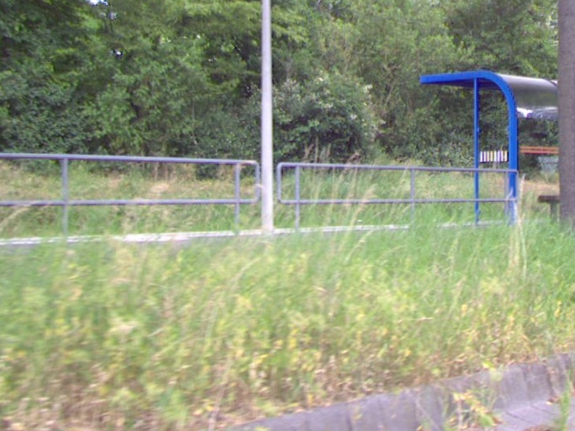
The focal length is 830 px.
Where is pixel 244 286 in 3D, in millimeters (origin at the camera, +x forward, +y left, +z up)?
(4795, 239, -389)

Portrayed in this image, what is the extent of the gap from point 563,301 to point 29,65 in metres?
17.8

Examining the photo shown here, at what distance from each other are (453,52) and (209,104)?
9.88 m

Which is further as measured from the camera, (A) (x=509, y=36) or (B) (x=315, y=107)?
(A) (x=509, y=36)

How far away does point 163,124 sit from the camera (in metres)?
24.2

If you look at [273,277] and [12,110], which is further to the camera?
[12,110]

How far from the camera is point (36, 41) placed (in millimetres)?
21191

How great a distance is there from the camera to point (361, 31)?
31.1 meters

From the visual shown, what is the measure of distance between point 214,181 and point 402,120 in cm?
865

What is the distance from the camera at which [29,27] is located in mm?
22055

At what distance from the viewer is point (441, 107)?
31427 millimetres

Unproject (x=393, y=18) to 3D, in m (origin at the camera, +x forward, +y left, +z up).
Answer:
(29.04, -3.75, 6.73)

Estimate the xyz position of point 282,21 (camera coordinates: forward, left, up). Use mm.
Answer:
(29806, 165, 6722)

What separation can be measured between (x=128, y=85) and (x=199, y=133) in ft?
8.48

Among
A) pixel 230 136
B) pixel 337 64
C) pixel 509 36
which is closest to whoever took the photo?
pixel 230 136

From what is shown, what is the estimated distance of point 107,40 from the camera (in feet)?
73.5

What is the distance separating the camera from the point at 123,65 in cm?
2269

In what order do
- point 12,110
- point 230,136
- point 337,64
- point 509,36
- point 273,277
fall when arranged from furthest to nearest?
point 509,36 → point 337,64 → point 230,136 → point 12,110 → point 273,277

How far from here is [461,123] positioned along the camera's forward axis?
31.8 m

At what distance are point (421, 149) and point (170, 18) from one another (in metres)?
10.8

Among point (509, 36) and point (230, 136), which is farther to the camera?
point (509, 36)

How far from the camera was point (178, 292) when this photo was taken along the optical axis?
5245 millimetres

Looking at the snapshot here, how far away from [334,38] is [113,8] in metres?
8.21
